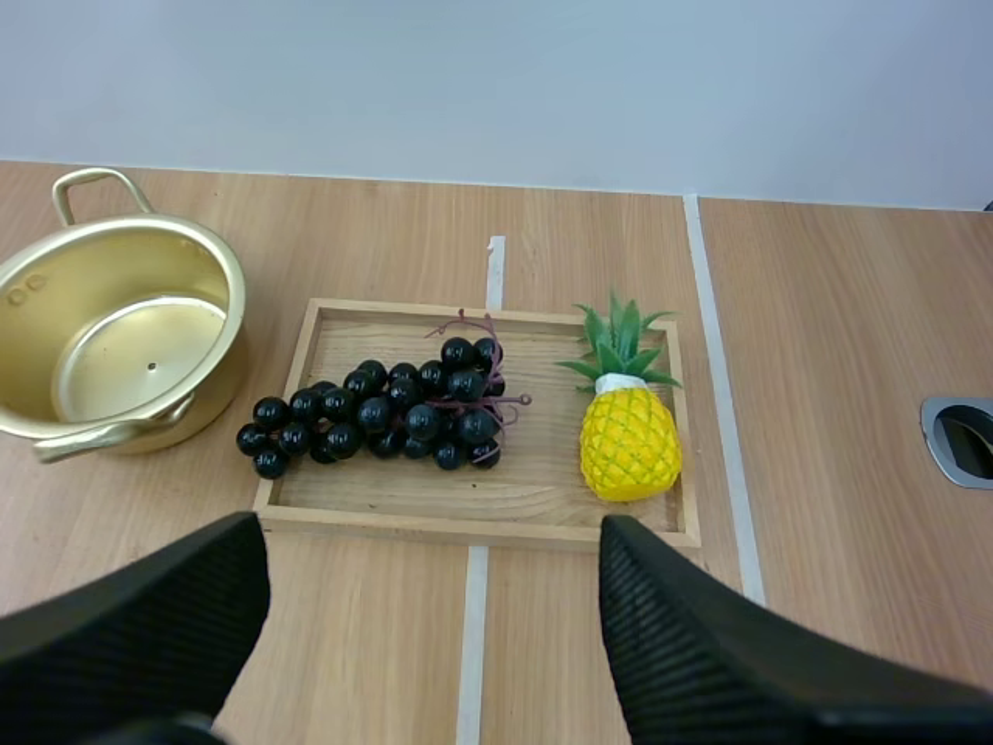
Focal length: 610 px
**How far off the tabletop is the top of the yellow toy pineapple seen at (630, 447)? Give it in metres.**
0.068

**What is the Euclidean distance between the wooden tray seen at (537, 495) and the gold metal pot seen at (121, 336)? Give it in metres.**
0.311

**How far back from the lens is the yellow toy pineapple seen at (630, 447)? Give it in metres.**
0.331

